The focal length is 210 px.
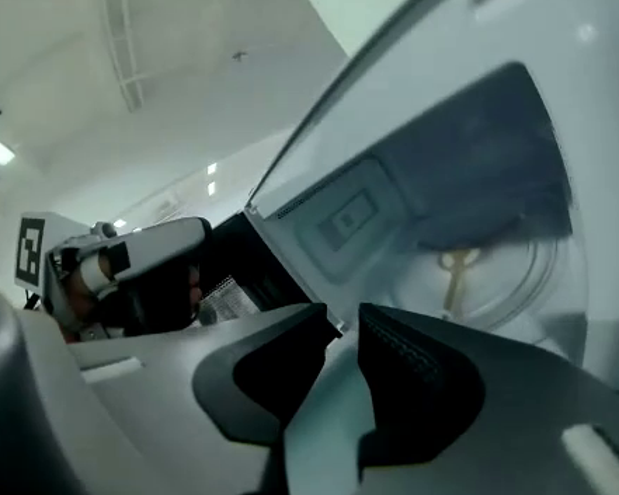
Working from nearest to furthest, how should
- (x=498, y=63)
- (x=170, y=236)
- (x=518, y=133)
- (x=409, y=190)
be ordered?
1. (x=498, y=63)
2. (x=170, y=236)
3. (x=518, y=133)
4. (x=409, y=190)

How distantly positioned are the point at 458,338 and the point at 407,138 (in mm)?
338

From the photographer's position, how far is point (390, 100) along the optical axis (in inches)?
2.20

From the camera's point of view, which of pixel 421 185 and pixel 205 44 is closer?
pixel 421 185

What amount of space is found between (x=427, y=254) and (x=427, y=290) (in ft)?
0.235

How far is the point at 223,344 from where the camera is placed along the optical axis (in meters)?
0.062

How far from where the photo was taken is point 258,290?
0.300 m

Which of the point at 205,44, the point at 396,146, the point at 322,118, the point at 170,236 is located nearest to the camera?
the point at 322,118

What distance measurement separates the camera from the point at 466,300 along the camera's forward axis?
0.180 meters

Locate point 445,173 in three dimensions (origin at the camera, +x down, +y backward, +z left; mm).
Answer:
(-119, -296, -229)

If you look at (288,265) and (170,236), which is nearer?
(170,236)

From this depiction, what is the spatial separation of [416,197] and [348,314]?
0.255 metres

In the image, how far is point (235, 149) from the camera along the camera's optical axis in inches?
114.48

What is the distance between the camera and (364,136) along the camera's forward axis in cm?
7.5

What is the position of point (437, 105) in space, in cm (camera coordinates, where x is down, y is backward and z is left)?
(-4.2, -4.7, -3.8)

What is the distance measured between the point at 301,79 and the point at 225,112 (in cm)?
135.9

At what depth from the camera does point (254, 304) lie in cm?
30.2

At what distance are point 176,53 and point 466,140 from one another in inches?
132.17

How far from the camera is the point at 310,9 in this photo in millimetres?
1910

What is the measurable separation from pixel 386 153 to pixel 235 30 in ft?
10.699

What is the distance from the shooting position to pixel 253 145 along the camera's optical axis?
300.5cm

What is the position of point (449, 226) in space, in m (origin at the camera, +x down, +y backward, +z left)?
(-0.025, -0.284, -0.216)

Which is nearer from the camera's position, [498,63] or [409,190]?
[498,63]
